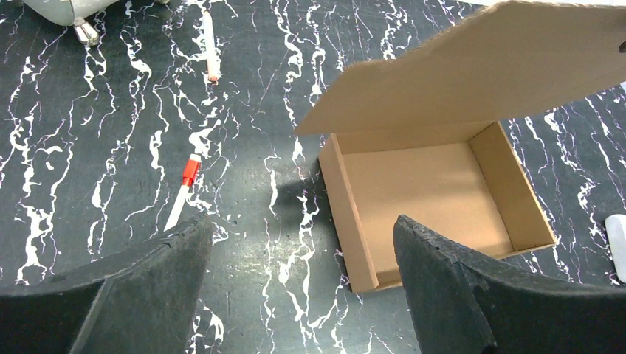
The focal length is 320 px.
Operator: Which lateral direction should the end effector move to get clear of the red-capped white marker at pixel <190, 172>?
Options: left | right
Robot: right
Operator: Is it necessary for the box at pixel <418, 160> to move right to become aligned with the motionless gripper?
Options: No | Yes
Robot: No
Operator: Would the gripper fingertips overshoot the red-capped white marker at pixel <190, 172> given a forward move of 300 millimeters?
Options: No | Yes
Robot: Yes
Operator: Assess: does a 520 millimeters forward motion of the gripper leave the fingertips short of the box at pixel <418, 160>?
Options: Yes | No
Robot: No
